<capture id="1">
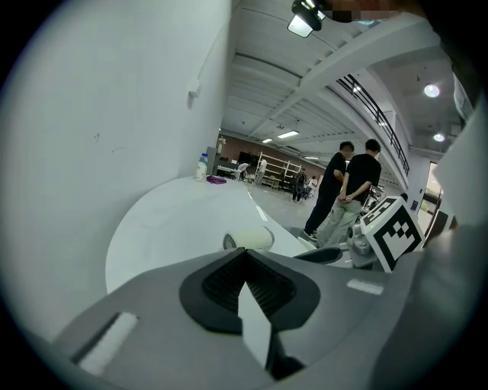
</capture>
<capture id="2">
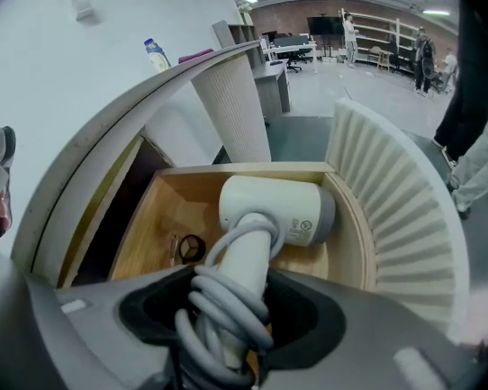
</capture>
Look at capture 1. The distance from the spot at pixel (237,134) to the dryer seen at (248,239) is 545 cm.
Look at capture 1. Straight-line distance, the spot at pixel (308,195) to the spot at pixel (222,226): 524 cm.
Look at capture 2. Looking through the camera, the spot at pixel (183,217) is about 27 cm away.
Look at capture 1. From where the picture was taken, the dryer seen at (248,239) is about 23 cm away.
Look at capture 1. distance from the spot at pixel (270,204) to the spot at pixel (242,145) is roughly 300 cm
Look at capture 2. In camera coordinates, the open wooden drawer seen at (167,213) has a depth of 25 cm.
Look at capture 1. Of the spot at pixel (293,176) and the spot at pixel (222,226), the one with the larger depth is the spot at pixel (293,176).
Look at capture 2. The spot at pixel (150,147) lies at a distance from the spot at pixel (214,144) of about 98 cm.
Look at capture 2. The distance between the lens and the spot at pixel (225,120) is 60 cm.
